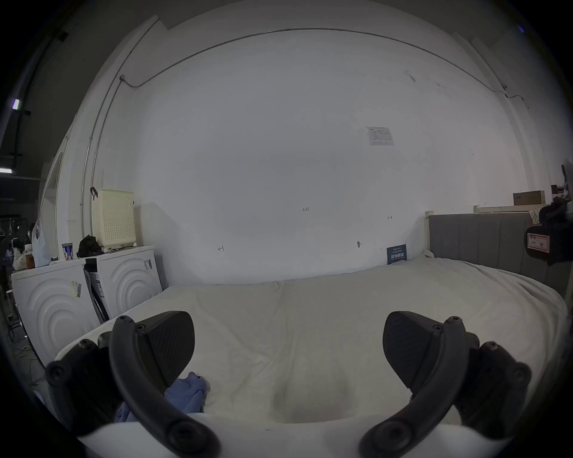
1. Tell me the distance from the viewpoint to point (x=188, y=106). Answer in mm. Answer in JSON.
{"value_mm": 1159}
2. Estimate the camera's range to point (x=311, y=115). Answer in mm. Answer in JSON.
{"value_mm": 1098}
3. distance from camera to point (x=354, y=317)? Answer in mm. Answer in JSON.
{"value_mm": 543}
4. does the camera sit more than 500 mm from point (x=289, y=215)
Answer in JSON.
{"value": true}
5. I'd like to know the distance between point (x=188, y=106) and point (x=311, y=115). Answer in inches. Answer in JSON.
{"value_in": 45.8}
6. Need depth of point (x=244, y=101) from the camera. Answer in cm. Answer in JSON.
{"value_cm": 112.3}
